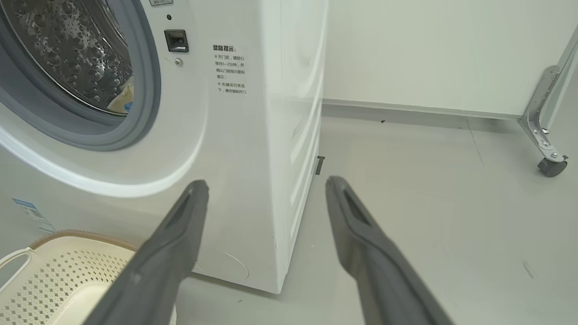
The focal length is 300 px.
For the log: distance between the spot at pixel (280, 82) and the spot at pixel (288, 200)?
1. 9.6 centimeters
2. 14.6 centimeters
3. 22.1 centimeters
3
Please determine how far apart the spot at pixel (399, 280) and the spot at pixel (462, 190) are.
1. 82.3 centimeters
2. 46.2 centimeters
1
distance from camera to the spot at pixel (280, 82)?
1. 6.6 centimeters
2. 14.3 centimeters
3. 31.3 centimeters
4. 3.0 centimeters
3
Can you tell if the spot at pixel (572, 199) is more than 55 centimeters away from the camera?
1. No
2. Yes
2
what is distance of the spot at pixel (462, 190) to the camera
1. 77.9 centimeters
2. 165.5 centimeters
1
